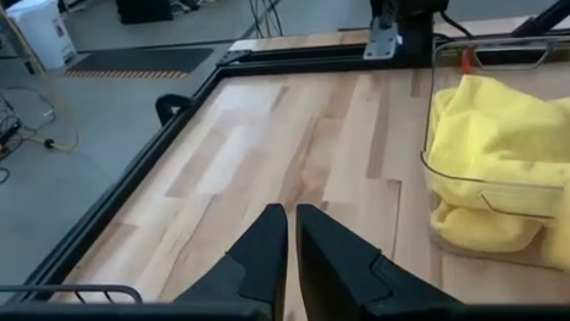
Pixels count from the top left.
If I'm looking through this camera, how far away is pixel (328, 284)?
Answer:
Approximately 7.4 cm.
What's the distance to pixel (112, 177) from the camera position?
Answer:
Approximately 205.4 cm.
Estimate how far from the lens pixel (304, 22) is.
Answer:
Approximately 315.9 cm.
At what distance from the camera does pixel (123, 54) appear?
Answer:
Approximately 352.6 cm.
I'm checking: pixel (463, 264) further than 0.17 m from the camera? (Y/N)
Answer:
Y.
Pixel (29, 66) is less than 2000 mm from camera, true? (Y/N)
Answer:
N.
